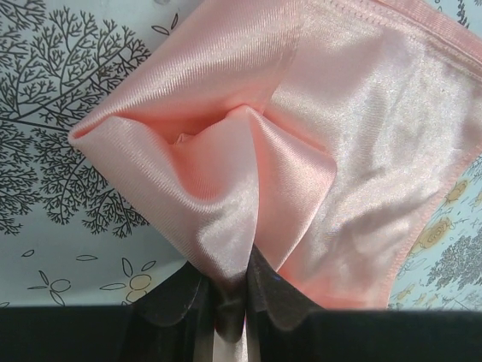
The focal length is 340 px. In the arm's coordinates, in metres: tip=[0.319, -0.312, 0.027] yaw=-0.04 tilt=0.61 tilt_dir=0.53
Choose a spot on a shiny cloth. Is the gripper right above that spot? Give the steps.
Shiny cloth: pixel (304, 130)
Going straight down, the gripper lands at: (221, 239)
Error right in the image ≈ 0.040 m
Error up in the image ≈ 0.047 m
Image right, in the arm's axes = (cos(yaw), sin(yaw)) = (cos(-0.04), sin(-0.04)) = (0.999, -0.040)
Image up, in the arm's axes = (-sin(yaw), cos(yaw)) = (0.040, 0.999)
Move = error right * image right + error up * image up = 0.040 * (0.999, -0.040) + 0.047 * (0.040, 0.999) = (0.042, 0.045) m
Goal = tip + move = (0.319, -0.312) + (0.042, 0.045) = (0.361, -0.267) m
Length of the move = sqrt(0.042^2 + 0.045^2) = 0.062 m
Lined up (within 0.02 m)? 0.062 >= 0.02, so no
